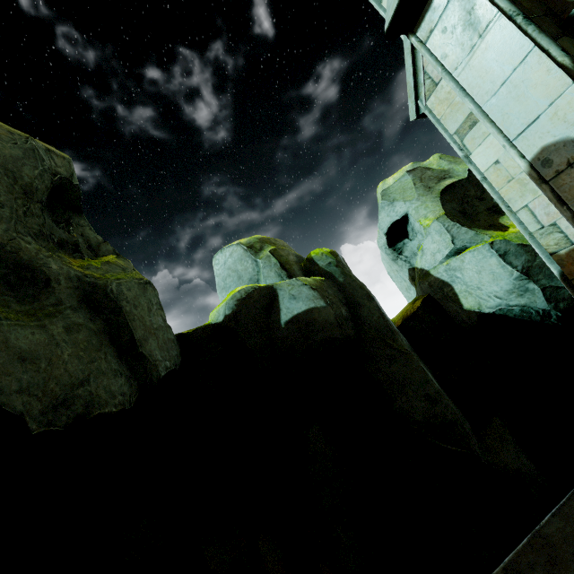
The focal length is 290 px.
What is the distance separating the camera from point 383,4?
210 inches

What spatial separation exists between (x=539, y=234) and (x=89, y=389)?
20.8ft

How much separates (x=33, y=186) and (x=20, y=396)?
251 centimetres

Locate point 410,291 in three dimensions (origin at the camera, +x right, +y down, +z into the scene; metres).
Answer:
(4.01, 0.16, 9.34)

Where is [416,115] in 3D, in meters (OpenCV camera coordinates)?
(2.44, -3.23, 5.40)

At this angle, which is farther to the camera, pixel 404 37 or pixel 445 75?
pixel 404 37

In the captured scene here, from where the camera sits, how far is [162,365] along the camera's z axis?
13.6 feet

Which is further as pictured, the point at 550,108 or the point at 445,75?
the point at 445,75

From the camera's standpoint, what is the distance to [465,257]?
6.06m

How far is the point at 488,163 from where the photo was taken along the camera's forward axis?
15.3 ft

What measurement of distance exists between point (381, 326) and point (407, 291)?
407 centimetres

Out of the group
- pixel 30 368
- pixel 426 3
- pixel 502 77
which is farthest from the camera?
pixel 426 3

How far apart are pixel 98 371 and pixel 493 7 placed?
223 inches

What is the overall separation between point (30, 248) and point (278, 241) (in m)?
5.53

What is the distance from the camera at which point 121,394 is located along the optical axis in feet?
11.1

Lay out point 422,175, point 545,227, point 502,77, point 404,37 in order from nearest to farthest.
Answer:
1. point 502,77
2. point 545,227
3. point 404,37
4. point 422,175

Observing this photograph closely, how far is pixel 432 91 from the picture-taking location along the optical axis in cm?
507

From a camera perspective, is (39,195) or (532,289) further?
(532,289)

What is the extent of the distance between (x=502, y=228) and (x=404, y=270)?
270cm

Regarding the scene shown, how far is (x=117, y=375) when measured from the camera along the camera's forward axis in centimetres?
349

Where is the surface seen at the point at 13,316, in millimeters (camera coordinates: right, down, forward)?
(-2613, 279, 2746)

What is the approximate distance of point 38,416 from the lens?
251 centimetres

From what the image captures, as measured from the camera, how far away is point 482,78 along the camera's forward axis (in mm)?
3178
